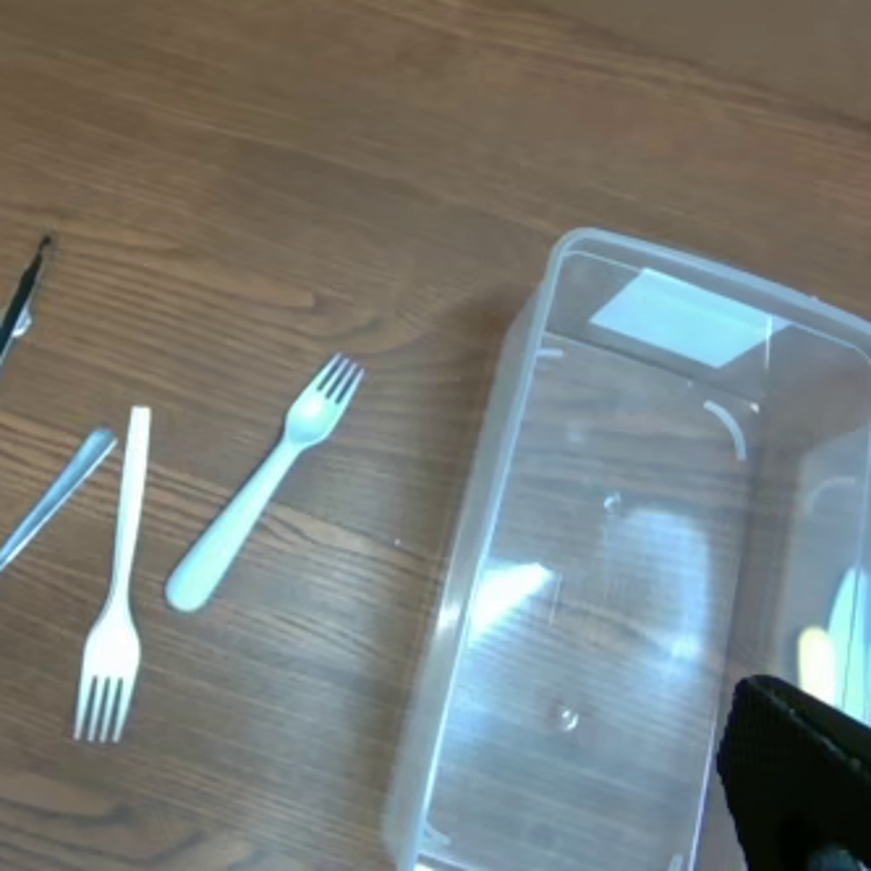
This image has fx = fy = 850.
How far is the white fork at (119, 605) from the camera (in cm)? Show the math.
Physical size ≈ 16.8 cm
Endpoints: (100, 740), (147, 409)
Apparent size = √((147 − 100)² + (740 − 409)²) = 334 px
Depth = focal length × physical size ÷ apparent size = 850 × 16.8 ÷ 334 = 42.8 cm
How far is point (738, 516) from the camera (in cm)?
48.4
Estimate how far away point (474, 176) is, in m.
0.526
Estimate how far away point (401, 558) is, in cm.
45.3
